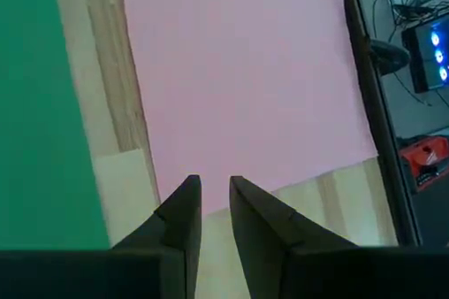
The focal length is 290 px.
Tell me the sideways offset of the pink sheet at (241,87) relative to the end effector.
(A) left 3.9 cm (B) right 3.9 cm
(B) right 3.9 cm
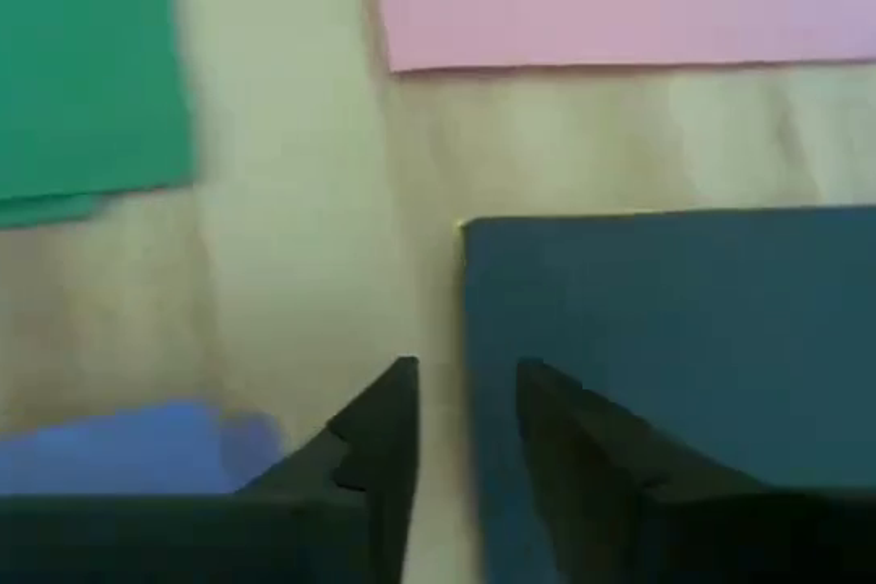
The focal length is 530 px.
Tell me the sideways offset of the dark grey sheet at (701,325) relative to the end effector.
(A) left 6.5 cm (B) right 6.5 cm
(B) right 6.5 cm
